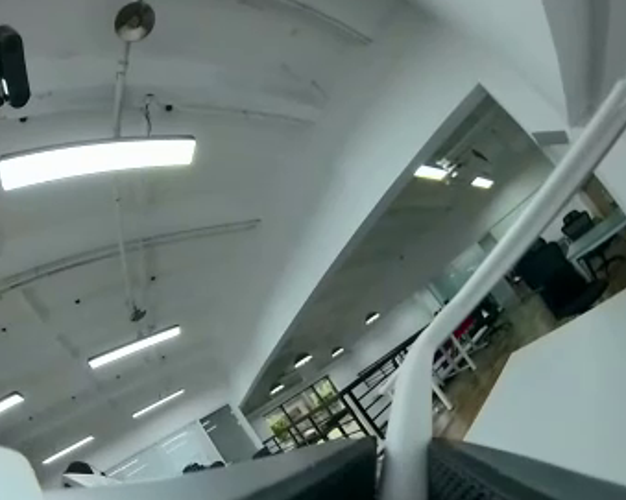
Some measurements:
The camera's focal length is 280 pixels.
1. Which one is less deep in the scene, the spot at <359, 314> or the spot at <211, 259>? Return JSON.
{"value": "spot at <211, 259>"}
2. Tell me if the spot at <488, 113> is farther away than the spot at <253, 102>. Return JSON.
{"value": true}
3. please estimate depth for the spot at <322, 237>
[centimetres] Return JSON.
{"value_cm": 301}
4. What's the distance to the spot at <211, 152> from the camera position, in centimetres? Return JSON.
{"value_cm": 271}
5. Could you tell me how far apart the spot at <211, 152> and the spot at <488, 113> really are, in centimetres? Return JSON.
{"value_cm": 348}
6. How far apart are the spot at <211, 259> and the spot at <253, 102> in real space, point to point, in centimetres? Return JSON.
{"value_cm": 235}
